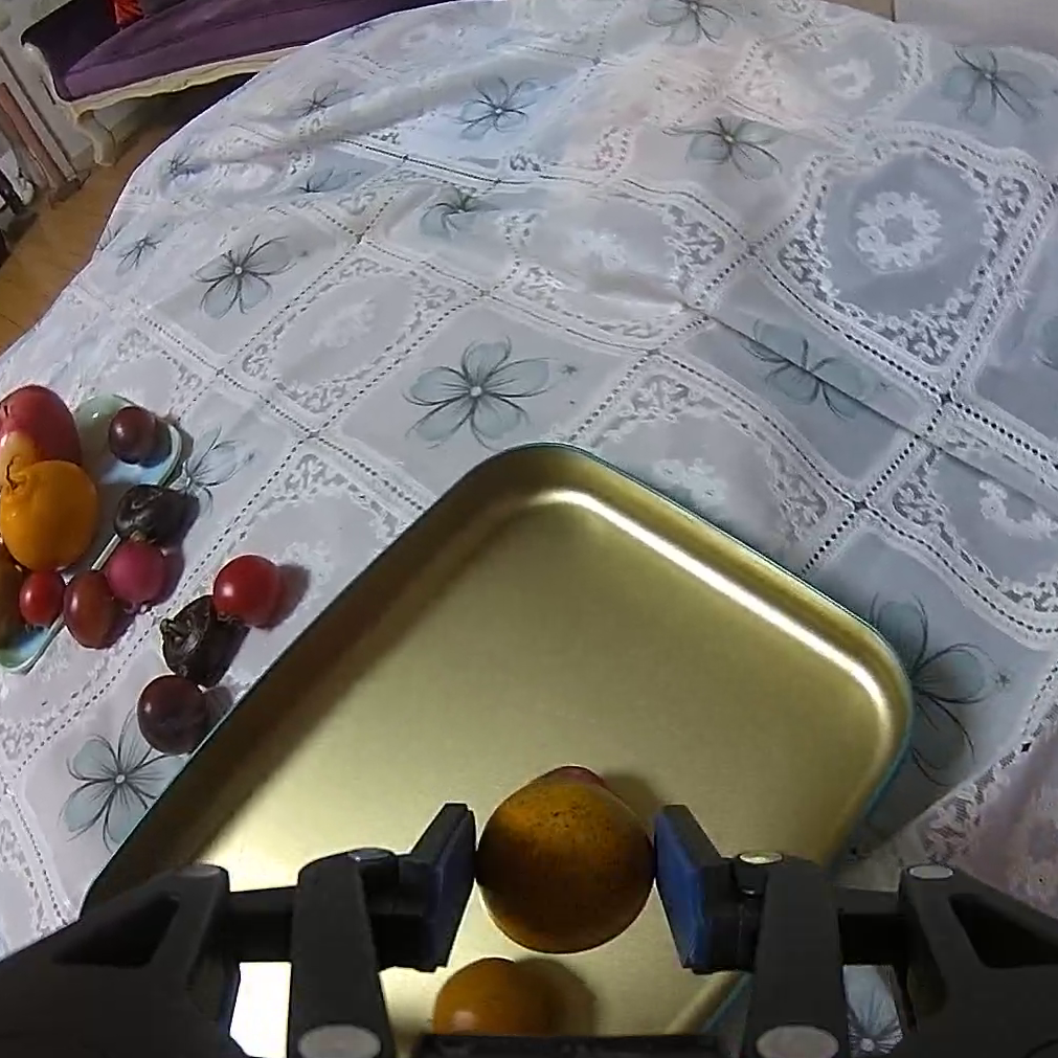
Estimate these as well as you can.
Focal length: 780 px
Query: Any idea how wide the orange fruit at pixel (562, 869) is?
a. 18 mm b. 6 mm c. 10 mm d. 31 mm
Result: d. 31 mm
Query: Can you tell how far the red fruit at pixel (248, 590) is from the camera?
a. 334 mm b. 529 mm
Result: a. 334 mm
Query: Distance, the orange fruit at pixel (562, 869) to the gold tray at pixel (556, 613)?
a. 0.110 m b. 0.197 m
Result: b. 0.197 m
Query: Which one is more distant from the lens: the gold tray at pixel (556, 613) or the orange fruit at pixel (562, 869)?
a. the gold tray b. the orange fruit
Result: a. the gold tray
